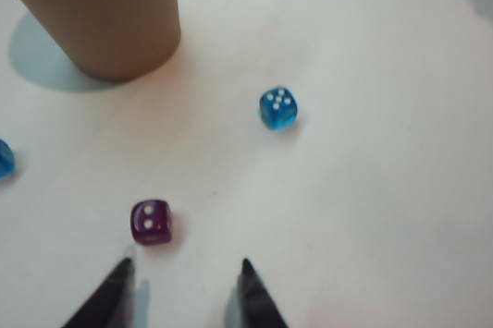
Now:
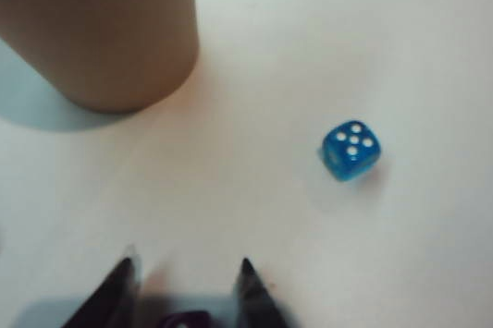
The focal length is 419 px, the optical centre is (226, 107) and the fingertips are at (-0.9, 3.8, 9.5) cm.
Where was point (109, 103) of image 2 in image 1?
[108, 71]
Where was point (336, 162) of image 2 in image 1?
[266, 115]
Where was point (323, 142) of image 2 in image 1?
[259, 102]
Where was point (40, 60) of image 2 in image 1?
[62, 34]
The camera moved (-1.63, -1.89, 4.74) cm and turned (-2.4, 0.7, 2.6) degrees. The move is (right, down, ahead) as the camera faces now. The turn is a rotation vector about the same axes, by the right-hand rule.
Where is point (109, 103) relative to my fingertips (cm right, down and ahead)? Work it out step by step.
Match in image 1: (108, 71)
Lens distortion: small
Corrected for the turn = (108, 71) rotated by (2.4, -0.7, -2.6) degrees = (100, 59)
Shift in y = 59 - 103 = -44 px
Pixels from centre = 59 - 107 = -48 px
Depth = (focal length * move down - pixels from centre * move ahead) / shift = (419 * (-1.89) - (-48) * 4.74) / (-44) = (-791.91 - (-227.52)) / (-44) = -564.39 / (-44) = 12.8 cm
Right of the camera = (x - centre x) * depth / focal length = (109 - 226) * 12.8 / 419 = -3.6 cm
Down from the camera = (y - centre y) * depth / focal length = (103 - 107) * 12.8 / 419 = -0.1 cm
Offset = (right, down, depth) - fingertips = (-3.6, -0.1, 12.8) - (-0.9, 3.8, 9.5) = (-2.7, -3.9, 3.3) cm
Is that point where the fingertips would close? no
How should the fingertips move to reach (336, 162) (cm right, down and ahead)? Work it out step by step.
Match in image 1: (266, 115)
Lens distortion: small
Corrected for the turn = (266, 115) rotated by (2.4, -0.7, -2.6) degrees = (261, 96)
Shift in x = 261 - 336 = -75 px
Pixels from centre = 261 - 226 = 35 px
Depth = (focal length * move right - pixels from centre * move ahead) / shift = (419 * (-1.63) - 35 * 4.74) / (-75) = (-682.97 - 165.9) / (-75) = -848.87 / (-75) = 11.3 cm
Right of the camera = (x - centre x) * depth / focal length = (336 - 226) * 11.3 / 419 = 3.0 cm
Down from the camera = (y - centre y) * depth / focal length = (162 - 107) * 11.3 / 419 = 1.5 cm
Offset = (right, down, depth) - fingertips = (3.0, 1.5, 11.3) - (-0.9, 3.8, 9.5) = (3.9, -2.3, 1.8) cm
Is that point where the fingertips would close? no
